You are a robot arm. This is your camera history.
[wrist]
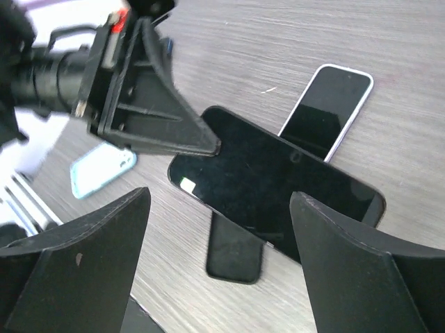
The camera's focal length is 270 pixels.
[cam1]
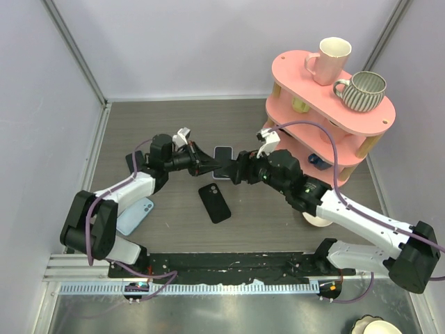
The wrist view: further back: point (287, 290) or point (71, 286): Point (287, 290)
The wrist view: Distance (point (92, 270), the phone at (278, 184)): 129 mm
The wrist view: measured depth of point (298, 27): 421 mm
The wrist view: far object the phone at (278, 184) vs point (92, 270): The phone at (278, 184)
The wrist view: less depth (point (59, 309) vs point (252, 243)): Point (59, 309)
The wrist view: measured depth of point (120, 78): 204 mm
